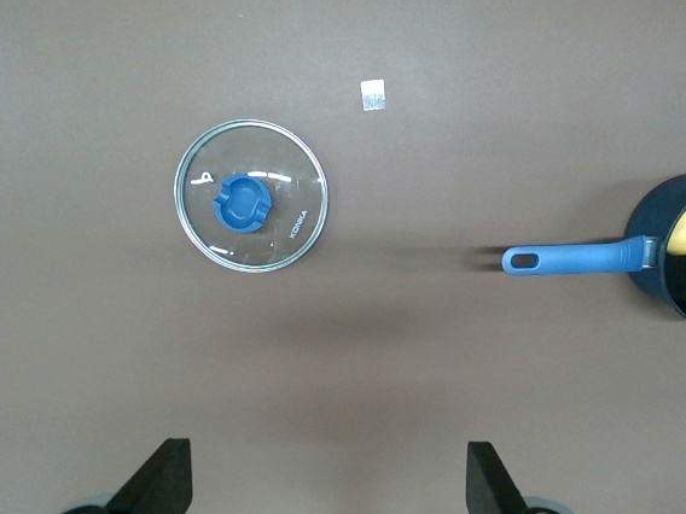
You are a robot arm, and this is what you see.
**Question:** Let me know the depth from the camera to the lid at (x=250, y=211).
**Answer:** 0.495 m

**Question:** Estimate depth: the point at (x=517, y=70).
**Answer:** 0.507 m

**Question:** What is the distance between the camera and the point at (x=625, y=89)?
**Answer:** 0.509 m

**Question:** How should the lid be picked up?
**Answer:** Grip it by the blue knob in the center and lift it gently, since the glass could break.

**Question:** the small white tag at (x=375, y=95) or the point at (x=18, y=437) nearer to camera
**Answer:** The small white tag at (x=375, y=95)

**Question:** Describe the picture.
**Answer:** A clear glass lid with a blue knob lies on a plain grey-brown surface near a small whitish tag, with a blue-handled pot partly in view at the right and dark gripper fingers at the bottom edge.

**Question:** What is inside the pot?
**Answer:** something yellow, partly visible

